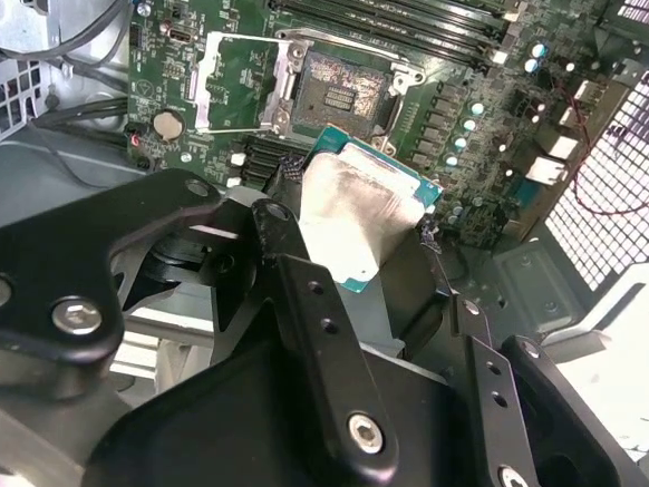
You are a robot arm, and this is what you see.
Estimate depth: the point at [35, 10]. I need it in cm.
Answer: 20.2 cm.
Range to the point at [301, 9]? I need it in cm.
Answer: 27.1 cm from the camera.
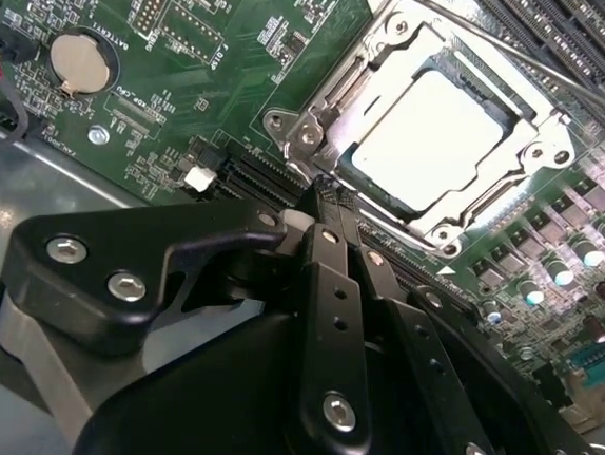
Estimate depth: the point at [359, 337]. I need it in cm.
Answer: 8.1 cm.
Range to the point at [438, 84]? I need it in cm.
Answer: 13.9 cm from the camera.
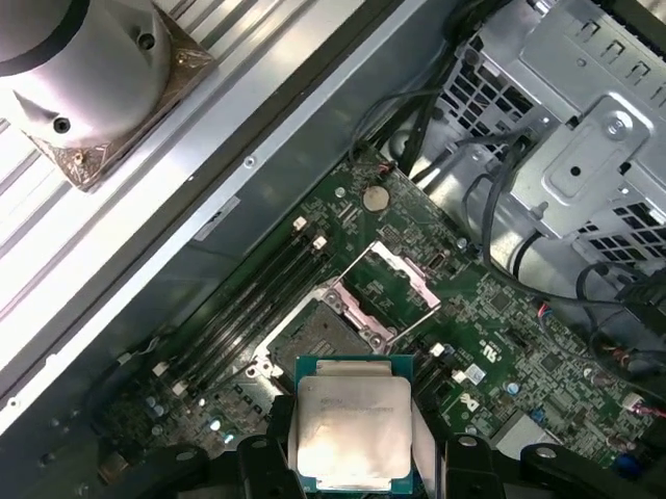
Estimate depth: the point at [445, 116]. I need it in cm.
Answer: 33.7 cm.
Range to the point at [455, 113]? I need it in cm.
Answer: 32.2 cm from the camera.
